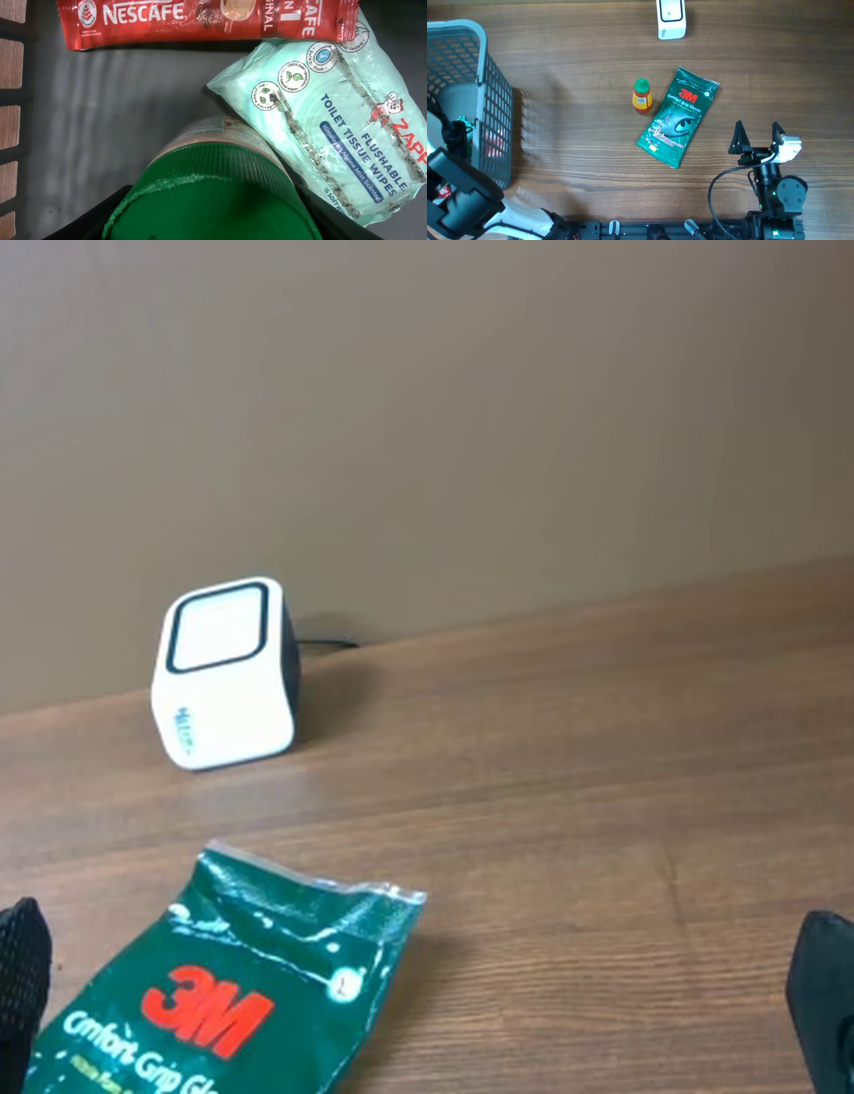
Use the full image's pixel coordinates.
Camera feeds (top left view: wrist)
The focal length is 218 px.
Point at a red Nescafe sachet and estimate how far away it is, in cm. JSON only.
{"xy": [199, 19], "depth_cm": 10.2}
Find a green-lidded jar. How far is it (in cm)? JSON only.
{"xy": [207, 193], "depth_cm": 5.5}
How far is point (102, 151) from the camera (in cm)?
14.6
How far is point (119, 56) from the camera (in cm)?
13.3
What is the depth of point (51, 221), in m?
0.156
